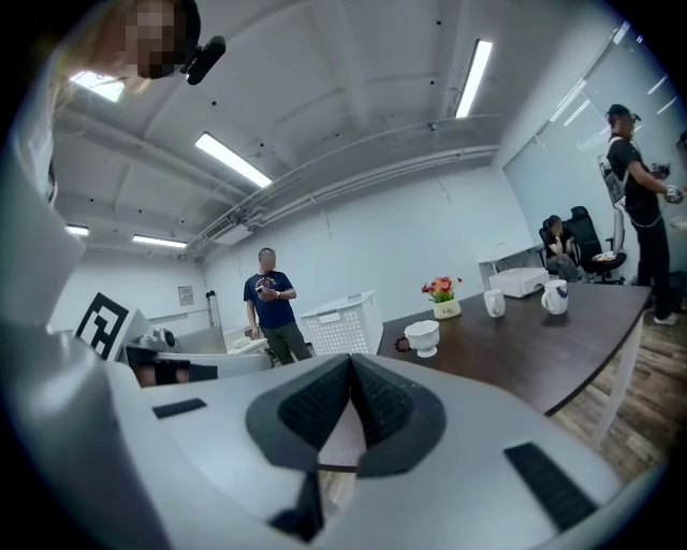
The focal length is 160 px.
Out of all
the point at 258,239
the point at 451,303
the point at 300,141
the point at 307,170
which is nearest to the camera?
the point at 451,303

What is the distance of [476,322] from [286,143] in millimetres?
3578

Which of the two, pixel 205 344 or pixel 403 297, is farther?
pixel 403 297

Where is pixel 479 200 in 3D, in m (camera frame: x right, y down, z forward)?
(2.549, -1.449, 2.537)

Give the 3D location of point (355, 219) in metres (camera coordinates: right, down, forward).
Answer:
(0.108, -1.075, 3.131)

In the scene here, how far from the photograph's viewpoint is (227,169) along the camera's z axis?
2.199 meters

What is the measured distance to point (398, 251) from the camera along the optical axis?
292.5 centimetres

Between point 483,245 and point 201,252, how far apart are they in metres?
7.304

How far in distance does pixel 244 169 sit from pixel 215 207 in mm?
2032

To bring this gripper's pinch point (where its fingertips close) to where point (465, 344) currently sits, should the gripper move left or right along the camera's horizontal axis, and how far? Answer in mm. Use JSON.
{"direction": "right", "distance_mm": 362}

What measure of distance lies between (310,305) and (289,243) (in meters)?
1.464

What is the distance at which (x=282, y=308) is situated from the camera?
5.266 ft

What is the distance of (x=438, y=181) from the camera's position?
9.090 ft

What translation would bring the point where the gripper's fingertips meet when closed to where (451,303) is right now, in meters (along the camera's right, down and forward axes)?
(0.463, 0.083, 0.550)

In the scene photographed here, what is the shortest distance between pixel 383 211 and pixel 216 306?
17.164 ft

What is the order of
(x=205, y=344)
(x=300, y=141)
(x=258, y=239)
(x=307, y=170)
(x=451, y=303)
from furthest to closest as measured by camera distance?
(x=258, y=239) → (x=307, y=170) → (x=300, y=141) → (x=205, y=344) → (x=451, y=303)

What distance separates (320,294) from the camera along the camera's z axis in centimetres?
326.0

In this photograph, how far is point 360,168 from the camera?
9.632 ft

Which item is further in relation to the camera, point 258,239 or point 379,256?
point 258,239

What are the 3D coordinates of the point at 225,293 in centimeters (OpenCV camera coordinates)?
(-353.1, 57.8, 390.7)

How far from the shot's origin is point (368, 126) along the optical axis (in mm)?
2465

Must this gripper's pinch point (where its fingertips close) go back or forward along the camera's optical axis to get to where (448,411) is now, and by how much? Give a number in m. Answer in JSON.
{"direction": "back", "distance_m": 0.052}

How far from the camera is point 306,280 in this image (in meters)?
3.336

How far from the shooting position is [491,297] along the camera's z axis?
476mm

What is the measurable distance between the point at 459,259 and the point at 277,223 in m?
3.964

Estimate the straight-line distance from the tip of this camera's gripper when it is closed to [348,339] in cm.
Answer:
45.6
